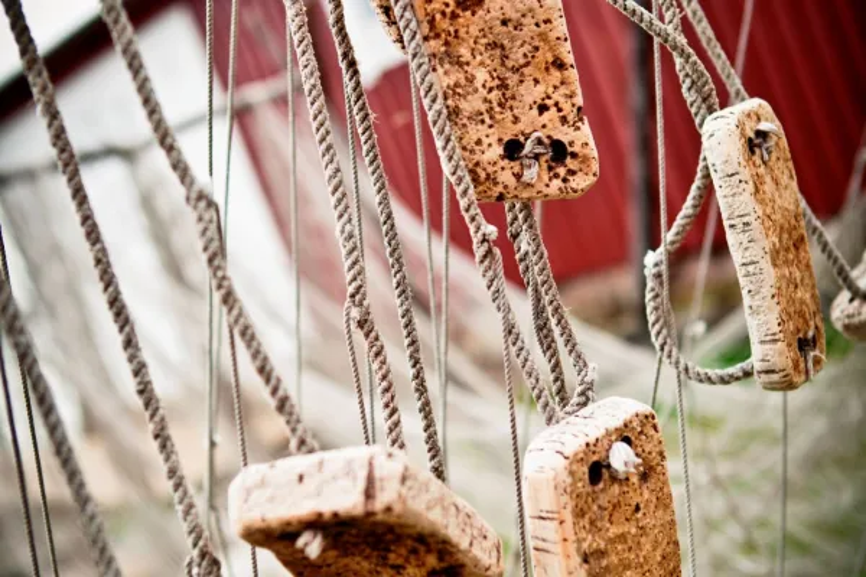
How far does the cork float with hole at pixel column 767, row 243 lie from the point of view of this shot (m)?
~0.515 metres
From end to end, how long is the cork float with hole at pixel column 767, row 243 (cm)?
~12.5 centimetres
